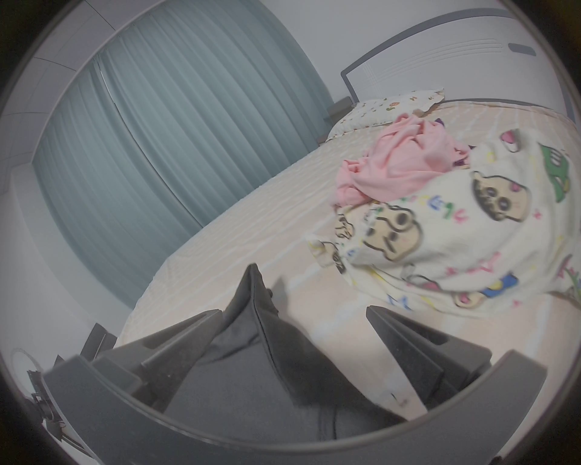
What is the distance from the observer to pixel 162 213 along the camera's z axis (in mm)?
1171

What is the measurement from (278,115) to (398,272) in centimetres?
149.1

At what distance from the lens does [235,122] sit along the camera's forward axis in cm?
108.5

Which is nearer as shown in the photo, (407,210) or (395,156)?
(407,210)

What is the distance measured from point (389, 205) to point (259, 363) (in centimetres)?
17.8

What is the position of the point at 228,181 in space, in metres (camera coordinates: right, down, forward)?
(-0.526, -0.436, 1.239)

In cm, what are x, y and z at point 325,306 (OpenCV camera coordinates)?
(3.6, 7.8, 15.4)

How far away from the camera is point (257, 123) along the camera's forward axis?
1.138 metres

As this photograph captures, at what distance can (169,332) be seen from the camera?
5.1 cm

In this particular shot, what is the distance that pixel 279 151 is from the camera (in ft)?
4.173

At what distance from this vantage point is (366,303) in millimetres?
133

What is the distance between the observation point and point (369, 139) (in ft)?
1.804

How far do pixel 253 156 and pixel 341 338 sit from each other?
1377 mm

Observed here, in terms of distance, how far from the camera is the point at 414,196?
0.309ft

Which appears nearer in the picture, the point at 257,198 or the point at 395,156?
the point at 395,156

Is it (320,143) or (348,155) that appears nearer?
(348,155)

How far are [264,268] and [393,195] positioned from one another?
218 mm

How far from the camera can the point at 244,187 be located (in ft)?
4.237

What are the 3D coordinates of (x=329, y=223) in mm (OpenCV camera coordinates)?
(66, -16, 262)

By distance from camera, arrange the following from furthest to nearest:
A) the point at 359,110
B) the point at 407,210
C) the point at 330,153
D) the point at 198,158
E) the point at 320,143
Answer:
1. the point at 320,143
2. the point at 198,158
3. the point at 359,110
4. the point at 330,153
5. the point at 407,210

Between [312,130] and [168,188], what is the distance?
1.414m

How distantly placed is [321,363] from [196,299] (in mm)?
314

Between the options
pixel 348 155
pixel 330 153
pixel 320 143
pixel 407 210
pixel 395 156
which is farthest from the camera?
pixel 320 143
